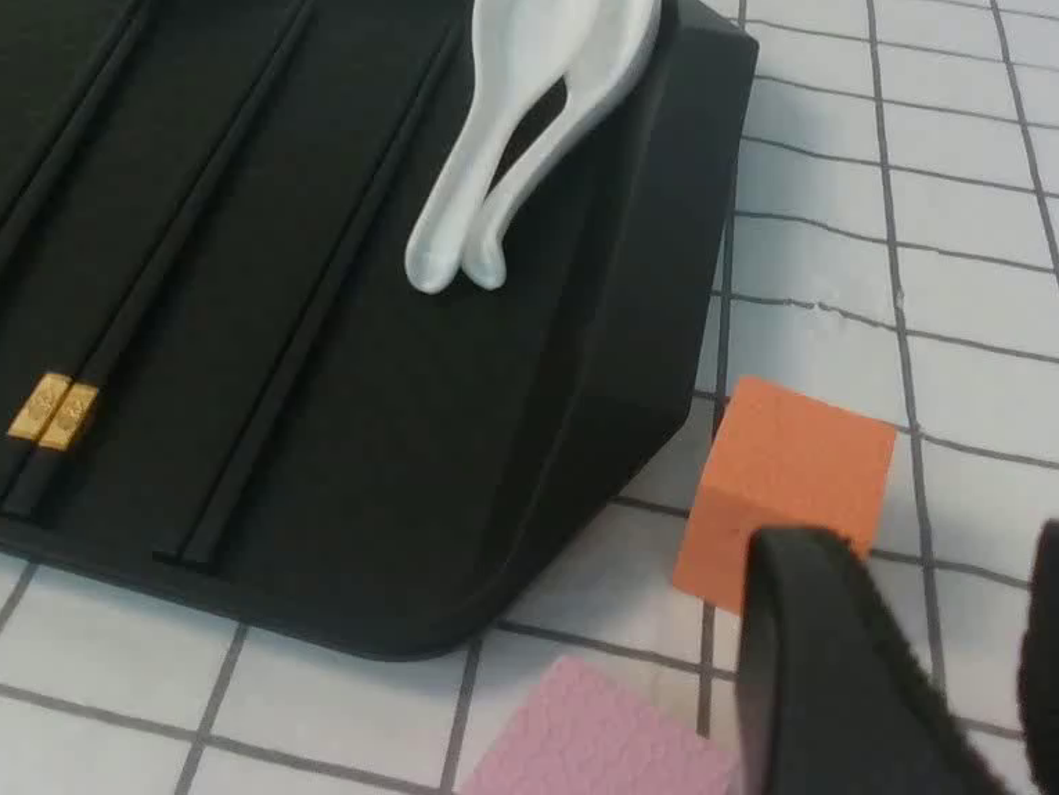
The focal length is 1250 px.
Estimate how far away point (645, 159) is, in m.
0.355
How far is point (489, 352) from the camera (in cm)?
33.3
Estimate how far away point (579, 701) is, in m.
0.242
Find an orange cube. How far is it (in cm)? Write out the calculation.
Location: (773, 490)
Endpoints: (700, 480), (876, 538)
Size in the image = sqrt((876 - 700)^2 + (538 - 480)^2) = 185 px
True size ≈ 3.7 cm
Depth = focal length * true size / size in the image = 1250 * 3.7 / 185 = 25.0 cm
